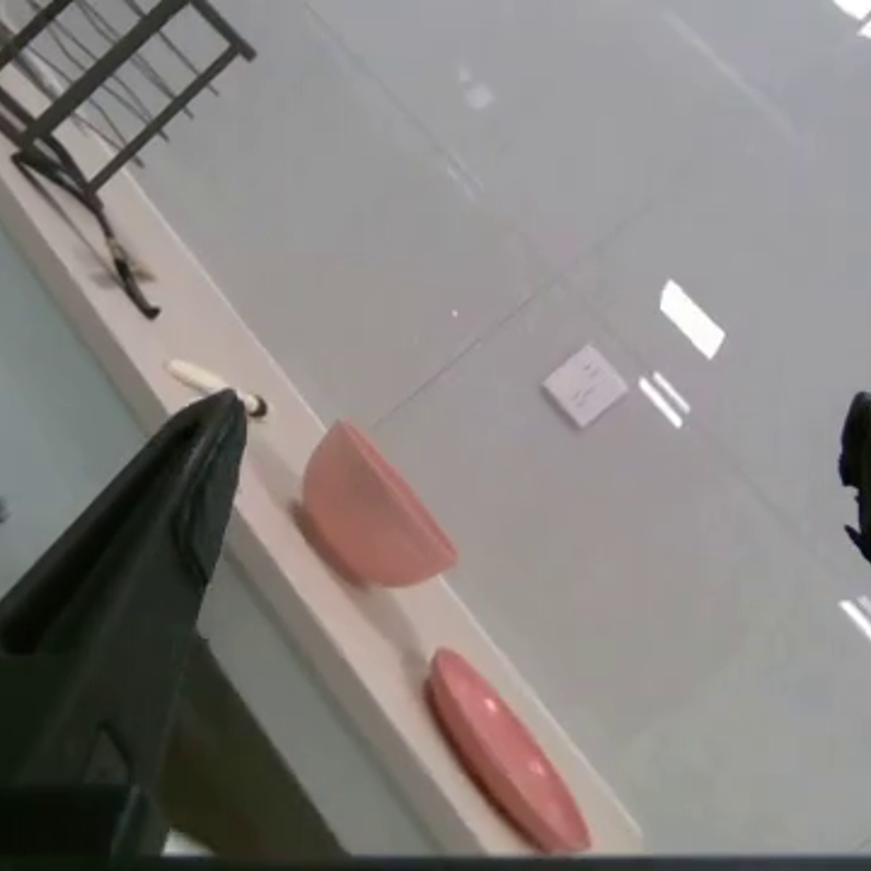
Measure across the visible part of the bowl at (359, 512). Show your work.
Physical size ~ 12.0 cm
Edge pixels: (313, 458), (418, 582)
Size in pixels = sqrt((418 - 313)**2 + (582 - 458)**2) = 162 px
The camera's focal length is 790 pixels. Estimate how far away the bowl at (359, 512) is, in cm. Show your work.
Depth = focal length * physical size / size in pixels = 790 * 12.0 / 162 = 58.5 cm
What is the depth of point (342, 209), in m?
1.165
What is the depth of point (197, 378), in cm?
59.0
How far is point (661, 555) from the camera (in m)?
1.002
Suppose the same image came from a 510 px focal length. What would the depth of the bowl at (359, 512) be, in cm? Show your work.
Depth = focal length * physical size / size in pixels = 510 * 12.0 / 162 = 37.8 cm
